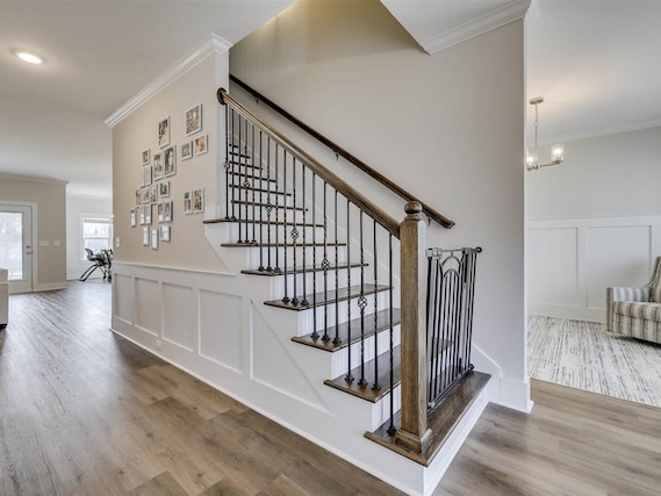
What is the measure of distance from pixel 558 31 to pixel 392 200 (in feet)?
5.60

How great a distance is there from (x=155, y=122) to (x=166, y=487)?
3000mm

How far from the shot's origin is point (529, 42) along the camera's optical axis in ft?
8.35

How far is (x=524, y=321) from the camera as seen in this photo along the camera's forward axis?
2082 mm

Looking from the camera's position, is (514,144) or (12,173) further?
(12,173)

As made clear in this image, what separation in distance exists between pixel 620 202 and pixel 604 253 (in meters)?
0.68

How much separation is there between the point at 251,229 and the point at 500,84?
197 centimetres

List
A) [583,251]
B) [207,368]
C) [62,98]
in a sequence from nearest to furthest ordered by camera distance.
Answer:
[207,368]
[62,98]
[583,251]

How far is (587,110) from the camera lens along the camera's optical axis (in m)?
3.72

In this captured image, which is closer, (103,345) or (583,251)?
(103,345)

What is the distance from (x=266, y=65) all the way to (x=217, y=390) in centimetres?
331

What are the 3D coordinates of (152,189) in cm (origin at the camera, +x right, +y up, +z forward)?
(-173, 57, 308)

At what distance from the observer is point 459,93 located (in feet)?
7.43

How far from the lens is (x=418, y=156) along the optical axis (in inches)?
95.7

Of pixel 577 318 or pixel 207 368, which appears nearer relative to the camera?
pixel 207 368

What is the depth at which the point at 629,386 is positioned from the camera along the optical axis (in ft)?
7.89

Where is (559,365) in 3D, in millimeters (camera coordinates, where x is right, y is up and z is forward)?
(1967, -1009, 2806)

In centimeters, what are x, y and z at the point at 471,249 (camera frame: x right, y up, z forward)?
(92, -1, 213)

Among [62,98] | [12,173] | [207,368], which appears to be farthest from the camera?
[12,173]

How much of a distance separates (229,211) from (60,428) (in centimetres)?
165

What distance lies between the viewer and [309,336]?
182 centimetres

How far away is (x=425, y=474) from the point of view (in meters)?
1.34

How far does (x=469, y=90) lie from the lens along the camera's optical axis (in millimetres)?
2223
